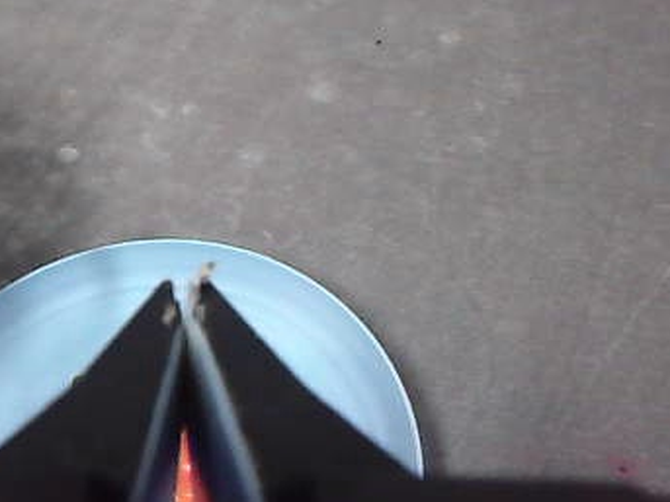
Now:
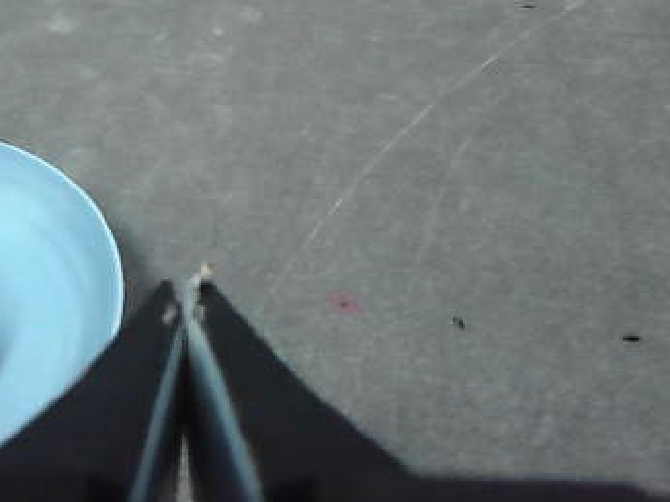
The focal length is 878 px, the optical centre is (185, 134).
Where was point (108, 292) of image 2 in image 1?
[405, 449]
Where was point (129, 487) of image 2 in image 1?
on the gripper
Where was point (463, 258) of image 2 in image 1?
out of view
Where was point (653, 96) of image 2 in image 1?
out of view
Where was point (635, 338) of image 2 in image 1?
out of view
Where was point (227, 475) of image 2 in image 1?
on the gripper
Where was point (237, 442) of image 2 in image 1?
on the gripper
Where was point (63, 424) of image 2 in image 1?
on the gripper
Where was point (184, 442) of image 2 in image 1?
on the gripper
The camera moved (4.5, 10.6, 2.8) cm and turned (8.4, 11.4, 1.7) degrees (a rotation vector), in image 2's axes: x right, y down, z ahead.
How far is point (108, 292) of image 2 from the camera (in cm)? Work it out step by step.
Same point in image 1: (405, 449)
Lens distortion: small
Corrected for the turn = (405, 449) rotated by (-8.4, -11.4, -1.7) degrees = (245, 586)
Shift in y = 586 − 292 = 294 px
Pixels from centre = 586 − 134 = 452 px
Depth = (focal length × move down − pixels from centre × move ahead) / shift = (878 × 10.6 − 452 × 2.8) / 294 = (9306.8 − 1265.6) / 294 = 8041.2 / 294 = 27.4 cm
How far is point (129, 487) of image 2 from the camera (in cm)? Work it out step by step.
Same point in image 1: it moves with the camera, so can't triangulate
Depth ≈ 7.8 cm
